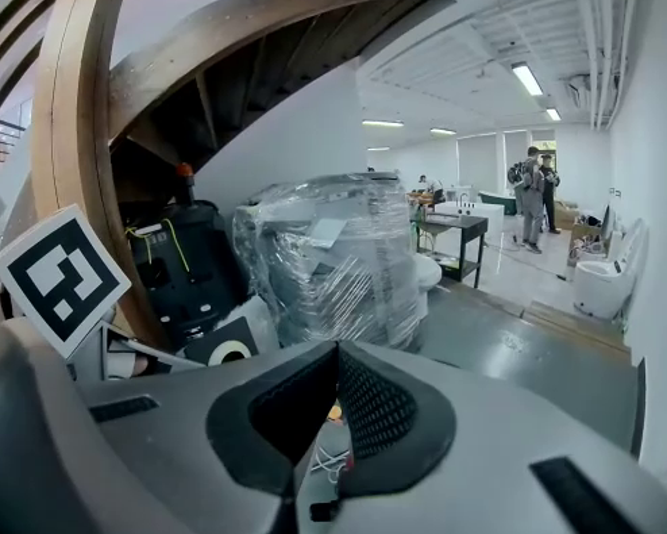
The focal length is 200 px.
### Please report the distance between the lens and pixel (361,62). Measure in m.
about 1.549 m

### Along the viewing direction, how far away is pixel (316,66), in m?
about 1.237 m

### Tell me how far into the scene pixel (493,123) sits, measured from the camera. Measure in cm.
about 355.3 cm

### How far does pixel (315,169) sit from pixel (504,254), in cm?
about 305.5 cm

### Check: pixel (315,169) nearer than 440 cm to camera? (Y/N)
Y

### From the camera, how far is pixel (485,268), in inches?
about 93.3 in

